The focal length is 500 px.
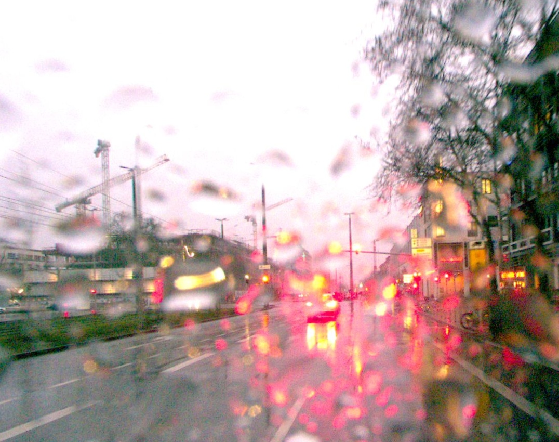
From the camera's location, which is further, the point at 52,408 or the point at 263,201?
the point at 263,201

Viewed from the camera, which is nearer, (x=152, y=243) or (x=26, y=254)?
(x=26, y=254)

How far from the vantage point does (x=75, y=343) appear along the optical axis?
16.2 m

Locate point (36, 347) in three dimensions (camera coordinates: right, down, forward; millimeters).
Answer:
(-6688, 3599, 15306)

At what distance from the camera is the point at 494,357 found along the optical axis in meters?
17.9

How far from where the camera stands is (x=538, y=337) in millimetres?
14809

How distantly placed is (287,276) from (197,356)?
3916 cm

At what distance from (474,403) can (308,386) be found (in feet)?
41.9

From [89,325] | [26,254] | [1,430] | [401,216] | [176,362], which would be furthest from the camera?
[401,216]

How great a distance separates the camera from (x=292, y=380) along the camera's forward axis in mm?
8558

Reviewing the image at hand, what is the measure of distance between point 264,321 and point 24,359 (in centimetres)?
3853

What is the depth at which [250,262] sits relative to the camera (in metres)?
51.8

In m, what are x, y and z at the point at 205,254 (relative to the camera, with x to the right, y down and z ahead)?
(-4.96, 2.47, 36.82)

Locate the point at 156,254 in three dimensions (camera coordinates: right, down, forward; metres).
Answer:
(-6.01, 1.81, 27.02)

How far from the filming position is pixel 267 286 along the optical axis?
51.6 m

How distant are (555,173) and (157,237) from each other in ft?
62.0

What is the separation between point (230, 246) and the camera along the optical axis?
170 feet

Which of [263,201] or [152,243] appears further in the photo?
[263,201]

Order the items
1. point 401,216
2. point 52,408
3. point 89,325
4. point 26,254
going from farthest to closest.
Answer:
point 401,216 > point 89,325 > point 26,254 > point 52,408

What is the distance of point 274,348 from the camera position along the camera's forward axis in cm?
5062

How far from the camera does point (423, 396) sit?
46941 mm

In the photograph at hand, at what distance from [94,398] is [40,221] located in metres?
10.8

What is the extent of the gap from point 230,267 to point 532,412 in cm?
4688
